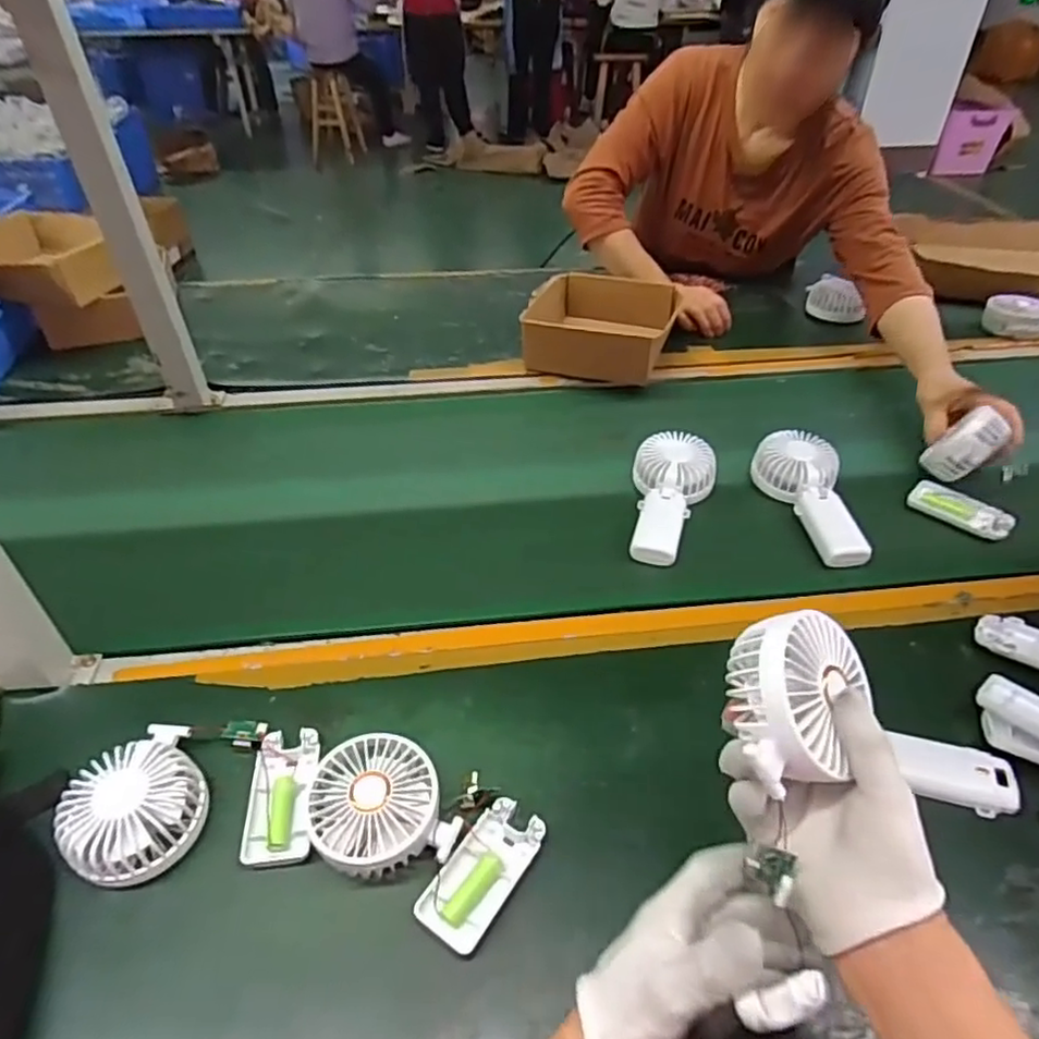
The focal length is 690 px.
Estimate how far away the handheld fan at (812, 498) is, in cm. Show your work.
Endpoints: (763, 437), (871, 559)
Real span: about 17.1 cm
Span in pixels = sqrt((871 - 763)^2 + (559 - 437)^2) = 163 px
Depth = focal length * real span / span in pixels = 690 * 17.1 / 163 = 72.4 cm
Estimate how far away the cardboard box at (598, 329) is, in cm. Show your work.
Endpoints: (520, 322), (675, 322)
Real span: about 22.6 cm
Span in pixels = 675 - 520 = 155 px
Depth = focal length * real span / span in pixels = 690 * 22.6 / 155 = 100.6 cm
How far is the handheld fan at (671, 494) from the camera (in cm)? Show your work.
Endpoints: (675, 430), (662, 567)
Real span: about 14.6 cm
Span in pixels = sqrt((675 - 662)^2 + (567 - 430)^2) = 138 px
Depth = focal length * real span / span in pixels = 690 * 14.6 / 138 = 73.0 cm
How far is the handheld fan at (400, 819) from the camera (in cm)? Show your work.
Endpoints: (317, 765), (513, 892)
Real span: about 15.8 cm
Span in pixels = sqrt((513 - 317)^2 + (892 - 765)^2) = 234 px
Depth = focal length * real span / span in pixels = 690 * 15.8 / 234 = 46.6 cm
